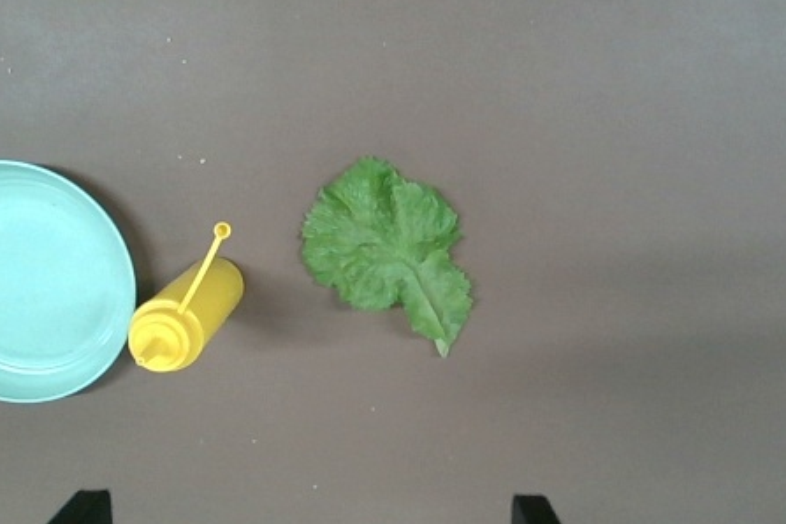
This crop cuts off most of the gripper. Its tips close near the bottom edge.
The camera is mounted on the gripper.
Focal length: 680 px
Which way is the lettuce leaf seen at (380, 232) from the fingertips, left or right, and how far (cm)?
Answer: right 2.8
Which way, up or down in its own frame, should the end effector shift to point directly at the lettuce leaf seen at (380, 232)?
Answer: up
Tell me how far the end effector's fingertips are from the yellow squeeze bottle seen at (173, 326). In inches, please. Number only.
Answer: 10.5
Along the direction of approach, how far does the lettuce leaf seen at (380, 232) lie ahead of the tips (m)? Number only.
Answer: 0.380
